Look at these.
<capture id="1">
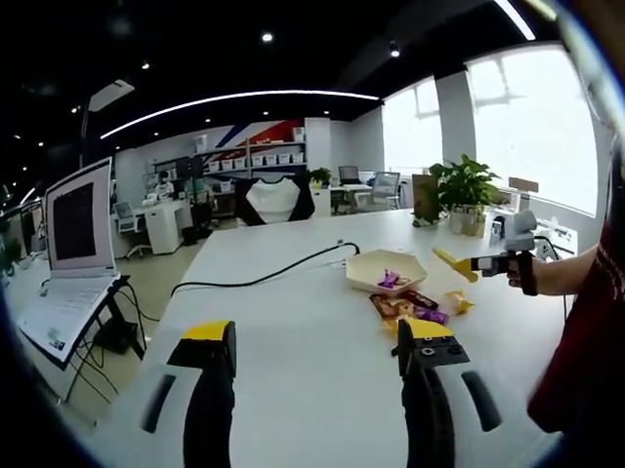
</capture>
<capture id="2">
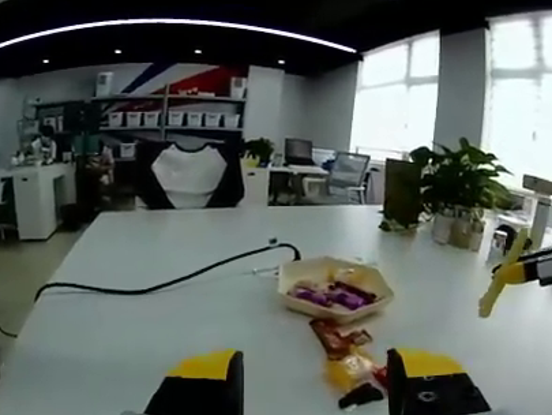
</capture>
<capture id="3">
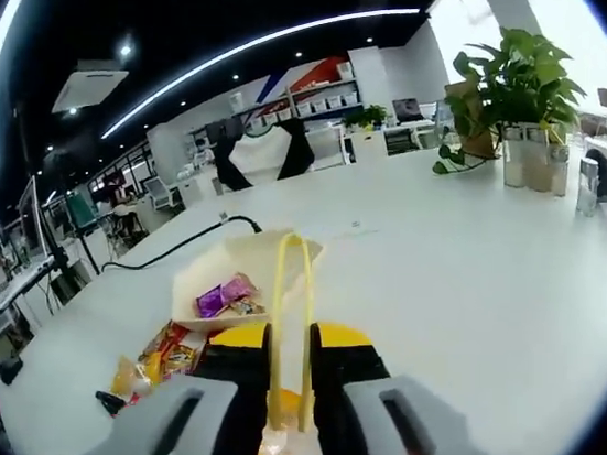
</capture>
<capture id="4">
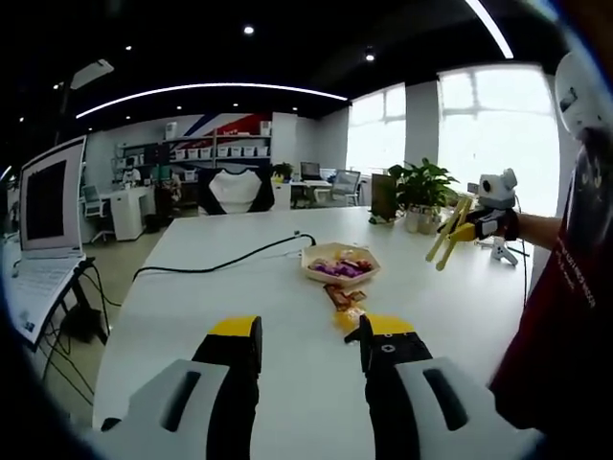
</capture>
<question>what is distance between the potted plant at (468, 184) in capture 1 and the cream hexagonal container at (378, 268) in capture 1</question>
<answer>64.1cm</answer>
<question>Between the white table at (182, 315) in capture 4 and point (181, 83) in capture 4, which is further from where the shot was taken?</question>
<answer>Point (181, 83) in capture 4</answer>
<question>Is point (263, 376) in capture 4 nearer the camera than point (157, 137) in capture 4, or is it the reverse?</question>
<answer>Point (263, 376) in capture 4</answer>
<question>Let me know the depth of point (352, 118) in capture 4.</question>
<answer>384.3cm</answer>
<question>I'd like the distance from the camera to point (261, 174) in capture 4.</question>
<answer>120.3cm</answer>
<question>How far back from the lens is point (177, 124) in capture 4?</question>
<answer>379.7cm</answer>
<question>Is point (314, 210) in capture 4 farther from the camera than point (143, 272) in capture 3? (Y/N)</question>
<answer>Y</answer>
